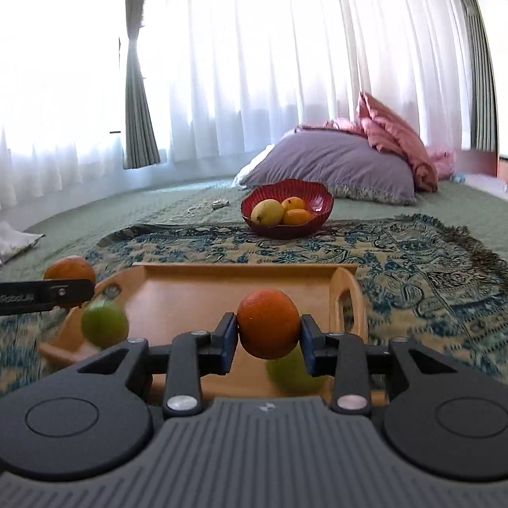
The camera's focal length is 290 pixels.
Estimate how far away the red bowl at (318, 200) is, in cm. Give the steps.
Real size ≈ 21.3 cm
Edge pixels: (241, 209), (332, 209)
Size in pixels = 332 - 241 = 91 px
Distance from the camera = focal length · real size / size in pixels = 290 · 21.3 / 91 = 67.9 cm
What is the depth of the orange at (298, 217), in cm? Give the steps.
Real size ≈ 6.4 cm
Edge pixels: (283, 217), (312, 217)
Size in pixels = 312 - 283 = 29 px
Distance from the camera = focal length · real size / size in pixels = 290 · 6.4 / 29 = 64.0 cm
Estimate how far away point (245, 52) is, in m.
1.47
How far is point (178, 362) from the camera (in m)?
0.07
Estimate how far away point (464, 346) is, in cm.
24.9
